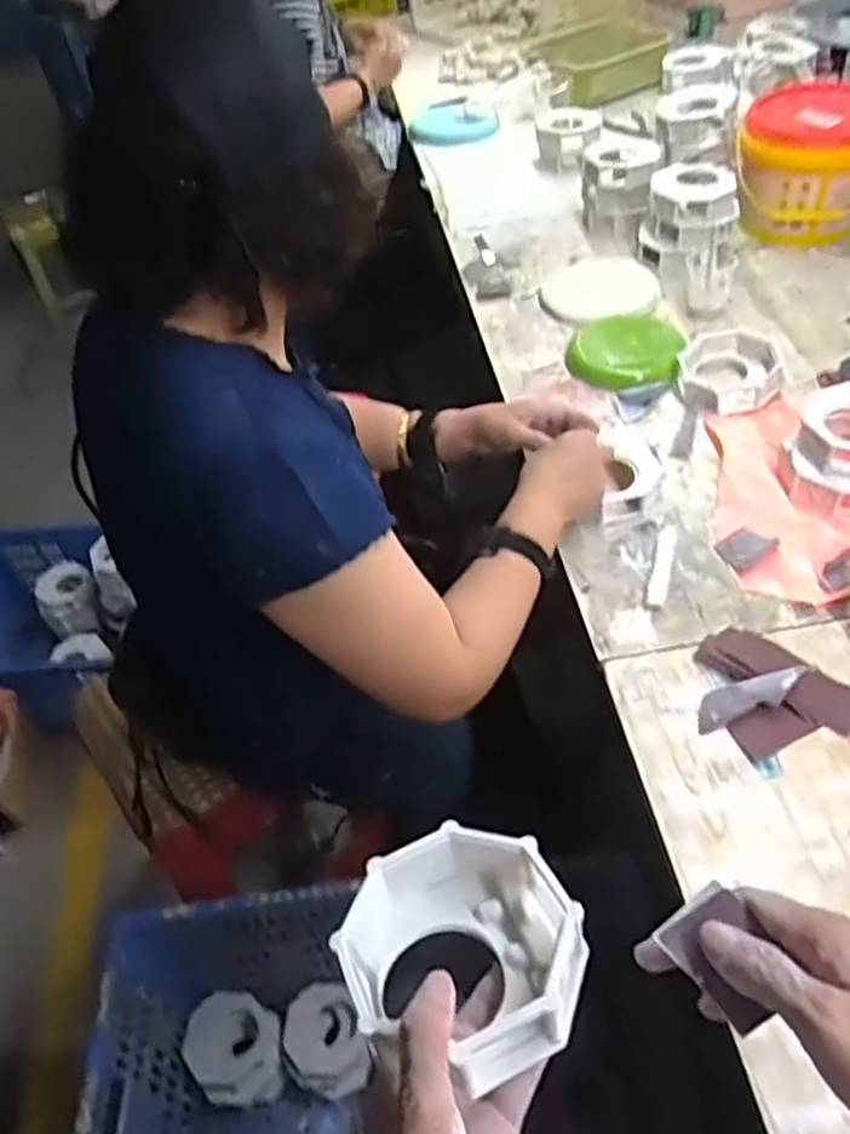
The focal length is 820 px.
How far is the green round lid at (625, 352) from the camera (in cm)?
105.6
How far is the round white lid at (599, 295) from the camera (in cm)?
119.7
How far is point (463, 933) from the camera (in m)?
0.381
